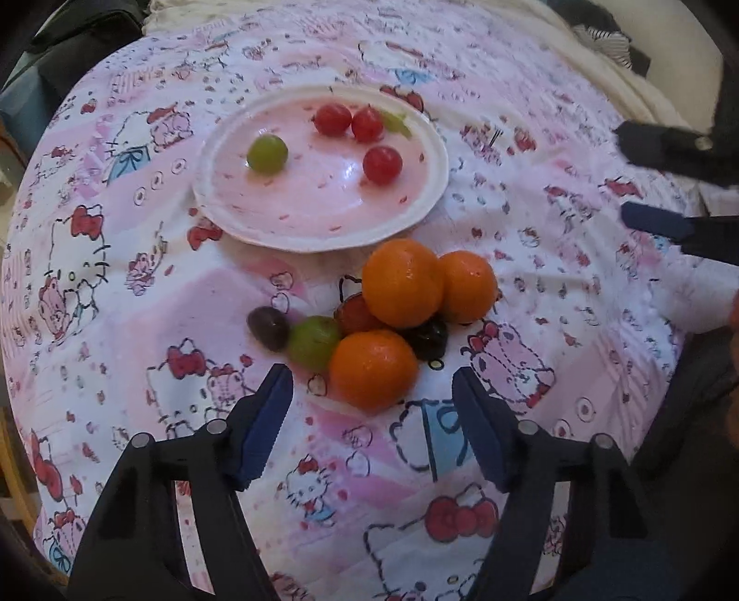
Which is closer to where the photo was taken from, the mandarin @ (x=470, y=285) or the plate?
the mandarin
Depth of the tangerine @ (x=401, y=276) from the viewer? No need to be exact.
around 5 in
